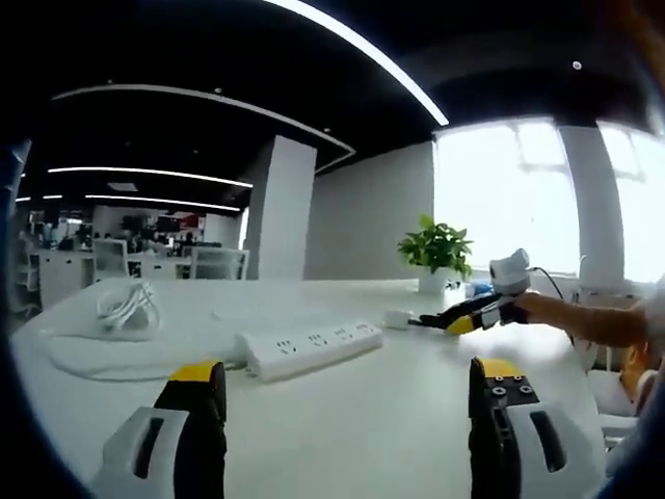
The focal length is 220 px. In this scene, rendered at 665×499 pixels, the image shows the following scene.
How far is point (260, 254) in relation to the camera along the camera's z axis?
2.830m

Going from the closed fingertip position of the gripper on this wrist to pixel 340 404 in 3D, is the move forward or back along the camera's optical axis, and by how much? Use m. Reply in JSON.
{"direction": "forward", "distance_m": 0.044}

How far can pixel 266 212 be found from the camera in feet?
9.247

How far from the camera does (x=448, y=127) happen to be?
6.882 feet

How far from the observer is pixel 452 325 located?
1.094ft

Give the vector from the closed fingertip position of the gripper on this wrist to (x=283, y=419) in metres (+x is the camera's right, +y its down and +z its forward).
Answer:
(-0.045, 0.075, 0.014)

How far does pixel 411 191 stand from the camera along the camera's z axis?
8.187ft

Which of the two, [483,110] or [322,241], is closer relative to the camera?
[483,110]

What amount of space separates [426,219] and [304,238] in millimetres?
2447

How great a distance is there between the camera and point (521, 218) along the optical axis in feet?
5.343

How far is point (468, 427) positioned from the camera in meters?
0.121

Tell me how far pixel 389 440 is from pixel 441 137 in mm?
2993

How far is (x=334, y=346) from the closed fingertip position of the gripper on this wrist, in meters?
0.141

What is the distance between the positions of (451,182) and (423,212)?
1.667 feet

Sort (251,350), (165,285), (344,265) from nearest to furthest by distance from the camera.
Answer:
1. (251,350)
2. (165,285)
3. (344,265)

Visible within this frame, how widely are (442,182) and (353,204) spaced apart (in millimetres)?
1290

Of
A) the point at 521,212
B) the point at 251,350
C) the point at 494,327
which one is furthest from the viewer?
the point at 521,212

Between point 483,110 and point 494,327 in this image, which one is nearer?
point 494,327

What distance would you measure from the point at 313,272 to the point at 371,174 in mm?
1799

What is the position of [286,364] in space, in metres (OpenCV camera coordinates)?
(-0.060, 0.108, 0.210)

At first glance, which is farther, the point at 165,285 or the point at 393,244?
the point at 393,244

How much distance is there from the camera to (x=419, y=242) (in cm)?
99.1

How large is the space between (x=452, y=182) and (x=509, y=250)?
39.69 inches

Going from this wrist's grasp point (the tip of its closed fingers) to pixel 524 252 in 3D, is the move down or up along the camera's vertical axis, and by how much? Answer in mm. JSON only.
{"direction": "up", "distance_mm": 68}

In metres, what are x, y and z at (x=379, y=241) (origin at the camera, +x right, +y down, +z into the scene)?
(0.473, -0.262, 2.769)

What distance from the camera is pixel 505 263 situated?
0.309 m

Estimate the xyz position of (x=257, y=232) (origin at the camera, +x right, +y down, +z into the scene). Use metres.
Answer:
(-1.194, -0.419, 2.894)
